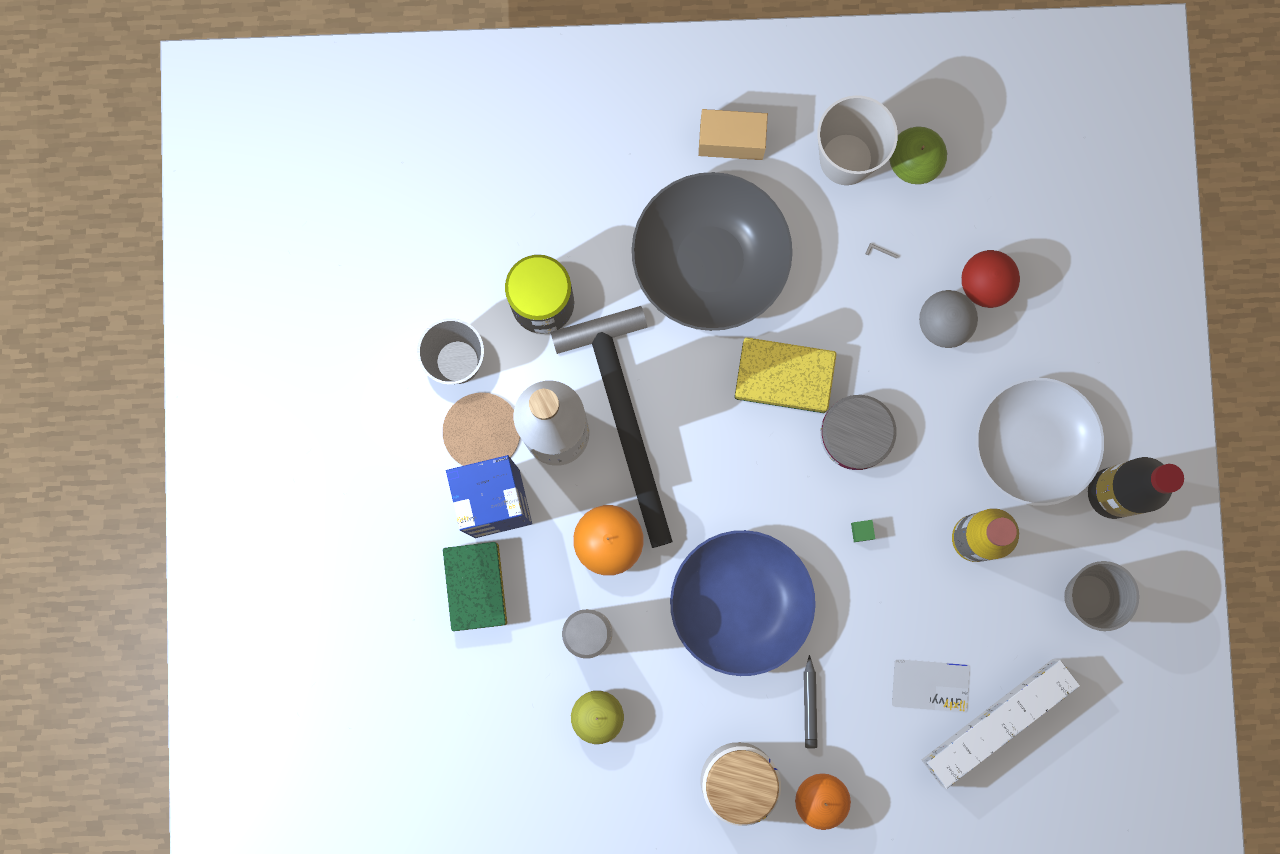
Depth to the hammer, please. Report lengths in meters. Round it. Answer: 2.2
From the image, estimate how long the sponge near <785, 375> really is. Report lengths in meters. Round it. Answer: 0.1
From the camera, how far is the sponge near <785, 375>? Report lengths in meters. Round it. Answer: 2.2
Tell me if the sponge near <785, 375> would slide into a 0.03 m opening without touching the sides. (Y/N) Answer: N
